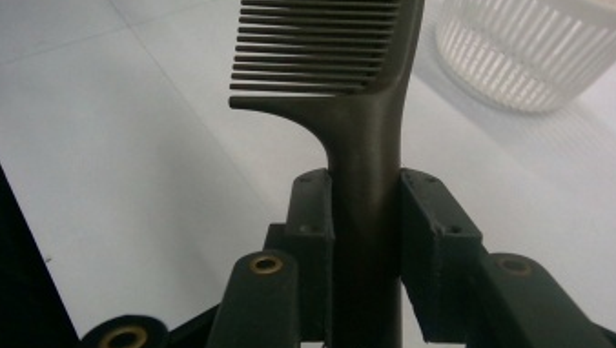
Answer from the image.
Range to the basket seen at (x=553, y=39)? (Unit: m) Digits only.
0.240
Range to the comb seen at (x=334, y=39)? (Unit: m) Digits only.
0.090
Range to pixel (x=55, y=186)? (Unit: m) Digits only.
0.227
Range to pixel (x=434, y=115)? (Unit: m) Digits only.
0.287
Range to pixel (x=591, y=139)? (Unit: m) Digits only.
0.290
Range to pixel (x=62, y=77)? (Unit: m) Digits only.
0.271
